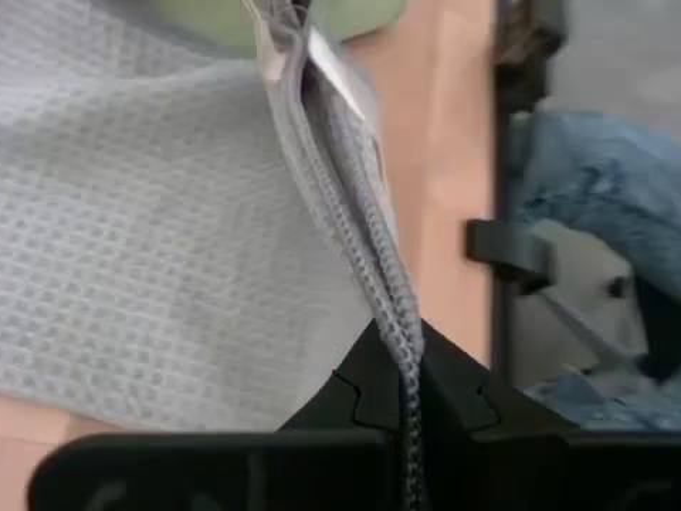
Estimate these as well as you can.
The camera's distance to the spot at (446, 128) comes out to 29.6 centimetres.
From the spot at (2, 104) to the spot at (422, 379) it is 23.7 centimetres.
The distance from the camera to the spot at (544, 202) is 31.2 centimetres.
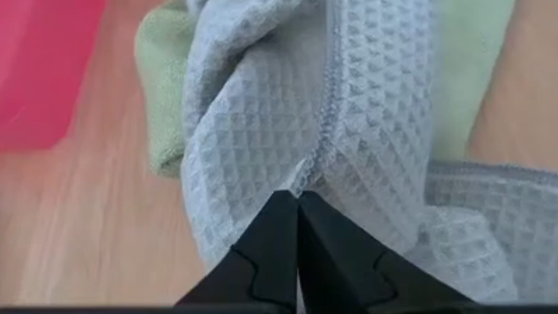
The camera's distance to the spot at (150, 219) comes out to 25.5 centimetres.
From the spot at (150, 219) to the spot at (461, 143) it is 17.1 centimetres.
The distance from the camera to the spot at (100, 300) is 24.2 centimetres.
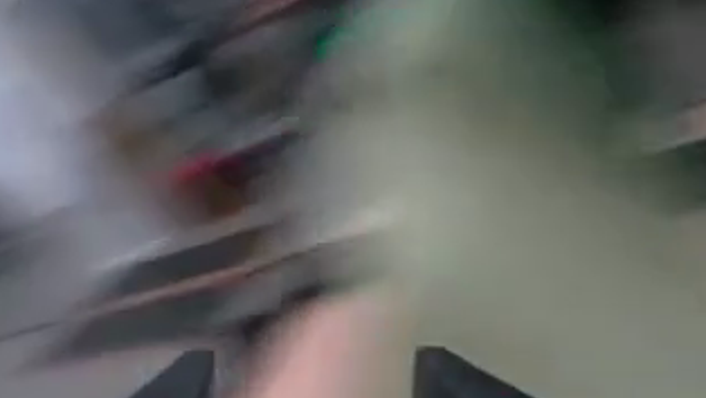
The camera's distance to the spot at (66, 376) comes out to 329.0 centimetres.
From the spot at (167, 210) to the spot at (291, 381) it is 347.3 centimetres.
The distance from the camera to the spot at (189, 309) is 323.1 centimetres.
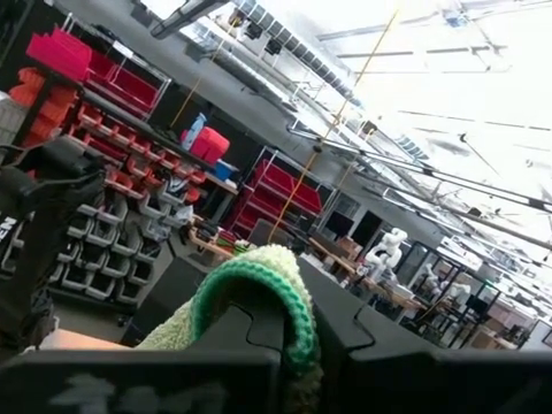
The camera's distance to the spot at (507, 306) comes out to 538.9 centimetres.
From the spot at (481, 81) to the spot at (545, 337) it is 357.8 centimetres.
The distance from the camera to the spot at (545, 337) is 508.7 centimetres.
